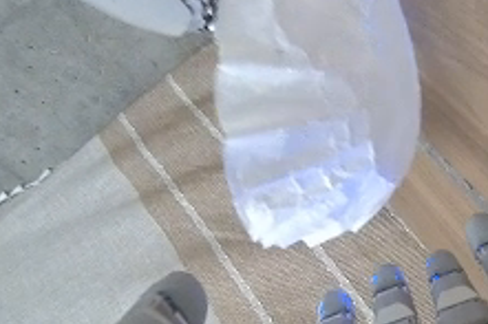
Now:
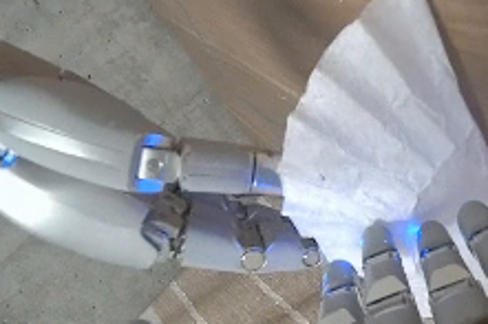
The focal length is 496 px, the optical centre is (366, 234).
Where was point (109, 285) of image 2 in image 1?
[53, 107]
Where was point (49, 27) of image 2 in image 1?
out of view
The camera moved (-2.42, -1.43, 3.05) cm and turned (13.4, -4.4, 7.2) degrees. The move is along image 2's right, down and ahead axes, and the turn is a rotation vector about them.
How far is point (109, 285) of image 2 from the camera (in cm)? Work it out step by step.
In image 1: (53, 107)
Lens distortion: small, but non-square pixels can throw off triangulation
Depth: about 89.2 cm
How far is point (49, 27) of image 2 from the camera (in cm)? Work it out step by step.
In image 1: out of view, so can't triangulate
Depth: about 65.3 cm
